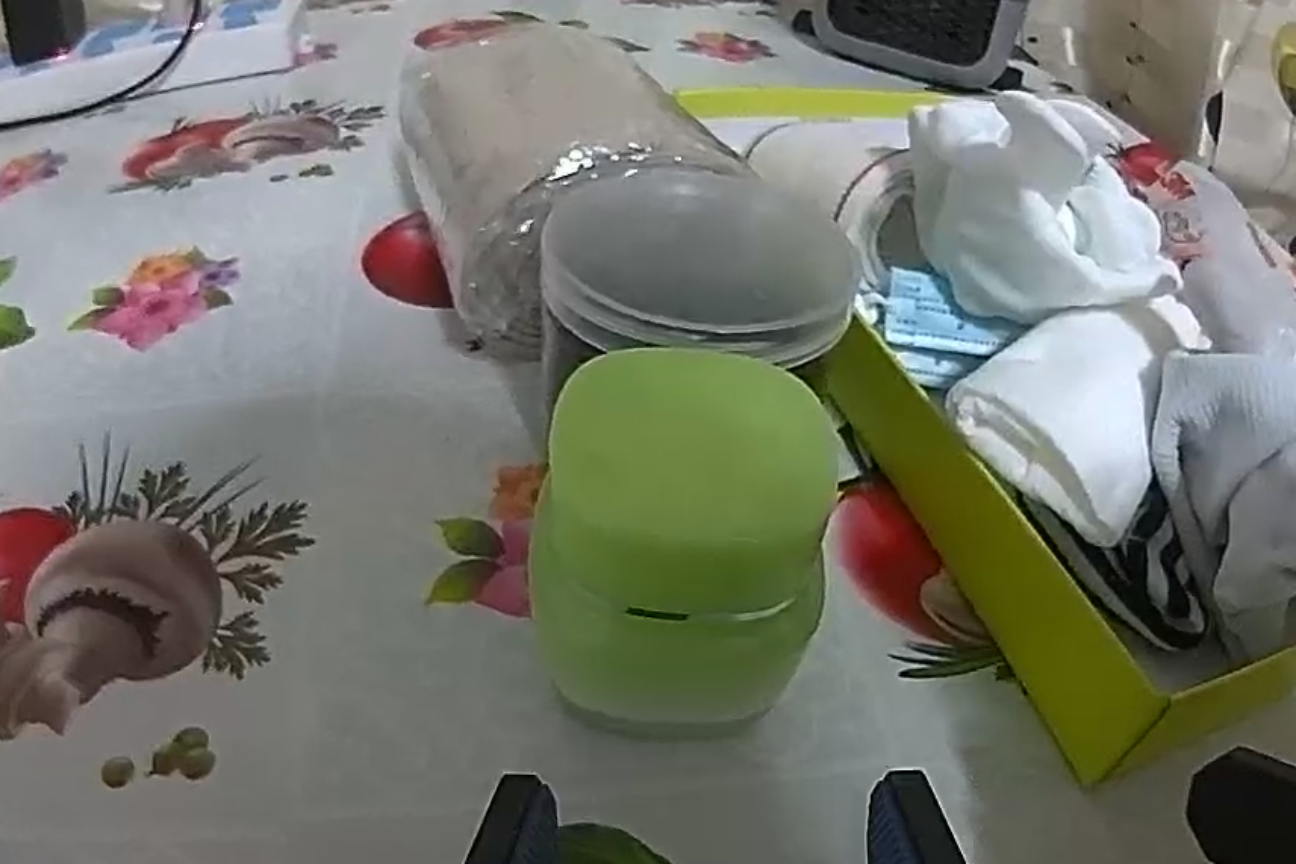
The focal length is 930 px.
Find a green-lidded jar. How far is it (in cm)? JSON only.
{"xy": [677, 531], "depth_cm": 13.9}
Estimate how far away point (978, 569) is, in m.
0.20
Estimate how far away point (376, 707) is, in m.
0.18
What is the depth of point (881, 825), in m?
0.11
